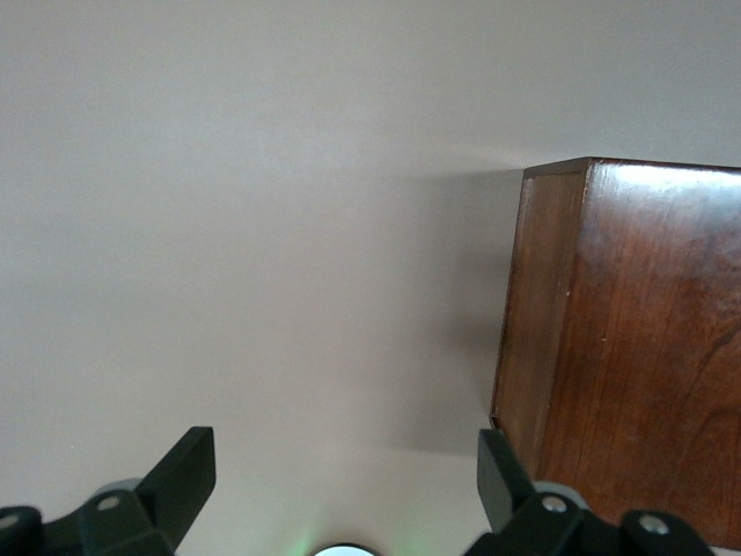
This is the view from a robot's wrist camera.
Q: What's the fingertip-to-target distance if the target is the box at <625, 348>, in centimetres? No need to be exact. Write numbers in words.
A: thirty-two centimetres
